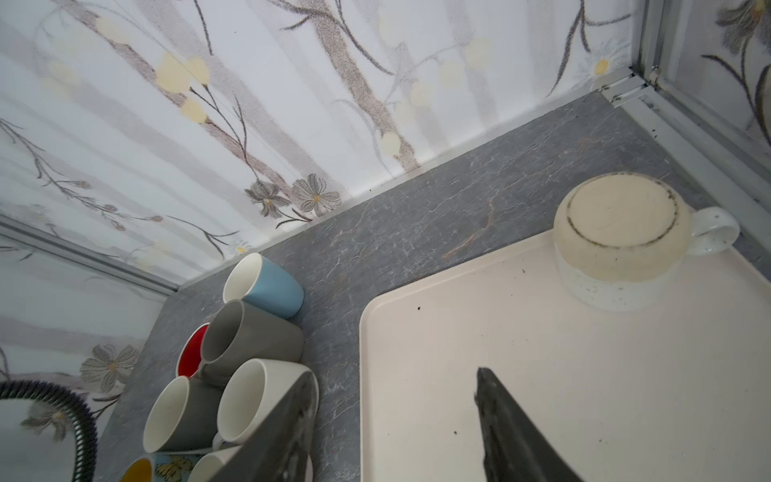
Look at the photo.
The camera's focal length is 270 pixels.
Is the gap between the gripper fingertips and the tray @ (542, 354) at most 410 mm, measured in a straight line?
A. Yes B. No
A
which way to slide the speckled mug @ (617, 242) so it lines up with the gripper, left or right in the photo?
A. right B. left
B
Regarding the picture, is the speckled mug @ (617, 242) down or up from the tray @ (542, 354)?
A. down B. up
B
